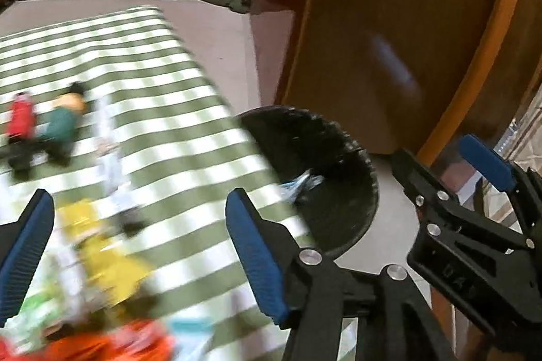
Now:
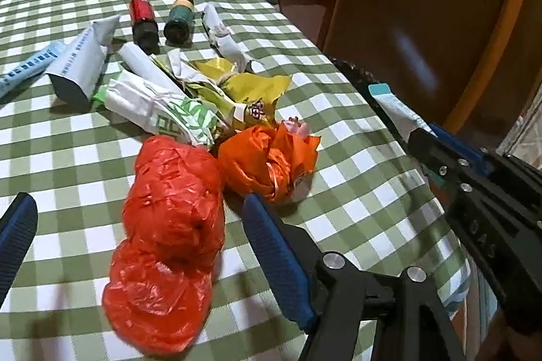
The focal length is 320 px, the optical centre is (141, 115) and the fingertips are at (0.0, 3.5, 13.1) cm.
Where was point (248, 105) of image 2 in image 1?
[99, 289]
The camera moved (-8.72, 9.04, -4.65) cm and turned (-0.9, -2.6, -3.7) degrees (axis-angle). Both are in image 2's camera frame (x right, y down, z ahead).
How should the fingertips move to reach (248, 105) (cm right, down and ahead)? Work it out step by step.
Same point in image 1: (99, 289)
Lens distortion: too large to triangulate
Estimated depth ≈ 18.3 cm
Right of the camera ≈ 6.4 cm
Down from the camera ≈ -0.6 cm
Offset = (right, down, depth) − fingertips = (6.4, -0.6, 18.3) − (0.0, 3.5, 13.1) = (6.4, -4.1, 5.2) cm
Would the fingertips close on that exact spot? no
